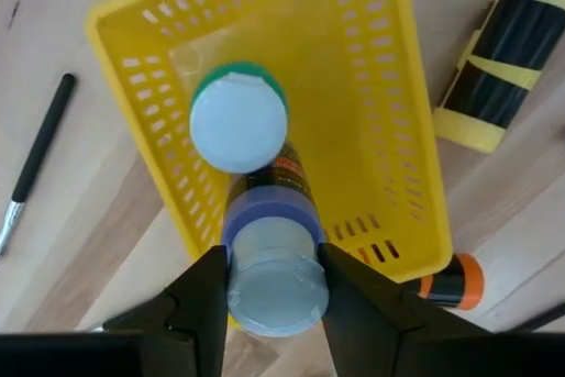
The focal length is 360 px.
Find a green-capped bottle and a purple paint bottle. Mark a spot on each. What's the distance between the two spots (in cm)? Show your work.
Green-capped bottle: pixel (239, 119), depth ≈ 9.7 cm
Purple paint bottle: pixel (268, 258), depth ≈ 9.0 cm
Gap in the image plane ≈ 3.8 cm
Depth gap = 9.7 - 9.0 = 0.7 cm
Distance = √(gap in the image plane² + depth gap²) = √(3.8² + 0.7²) = 3.9 cm
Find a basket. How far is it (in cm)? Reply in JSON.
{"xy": [389, 132], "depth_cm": 16.4}
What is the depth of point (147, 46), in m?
0.16
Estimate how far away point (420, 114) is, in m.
0.14
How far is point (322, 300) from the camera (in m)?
0.09
